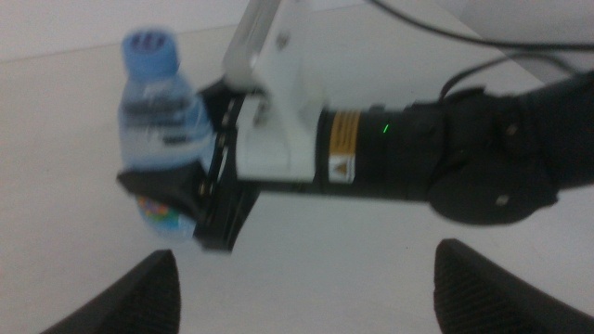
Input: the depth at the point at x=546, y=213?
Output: About 48.1 cm from the camera.
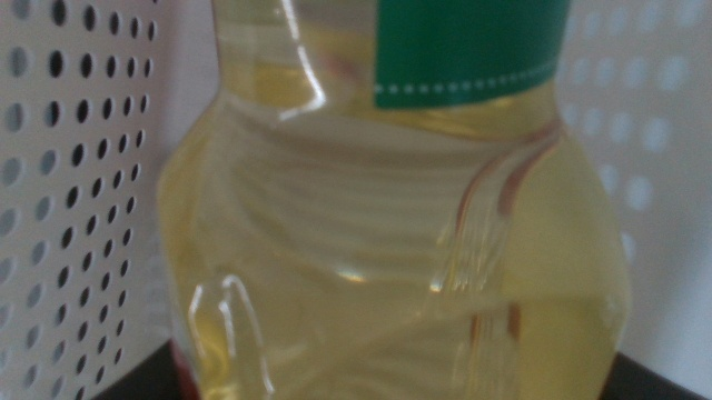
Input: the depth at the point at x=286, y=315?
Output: About 11.6 cm from the camera.
